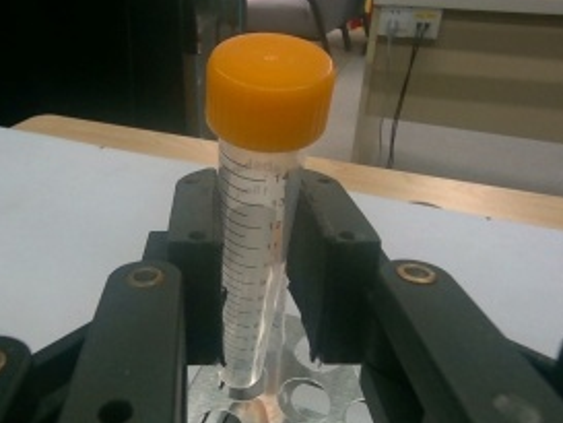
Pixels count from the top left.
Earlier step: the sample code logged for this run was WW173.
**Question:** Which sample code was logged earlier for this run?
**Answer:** WW173

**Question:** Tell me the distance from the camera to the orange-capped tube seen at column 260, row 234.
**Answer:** 8.6 centimeters

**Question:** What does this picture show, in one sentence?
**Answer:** It shows a gripper's two dark jaws on either side of a clear capped tube above a rack with round holes.

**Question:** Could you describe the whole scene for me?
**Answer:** A dark two-fingered gripper is positioned around a clear, graduated plastic tube with an orange screw cap. Below the tube is a rack with round holes, set on a white surface with a wooden edge. In the background there is part of a chair and a wall outlet with cords plugged in.

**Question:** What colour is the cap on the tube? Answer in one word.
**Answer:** Orange

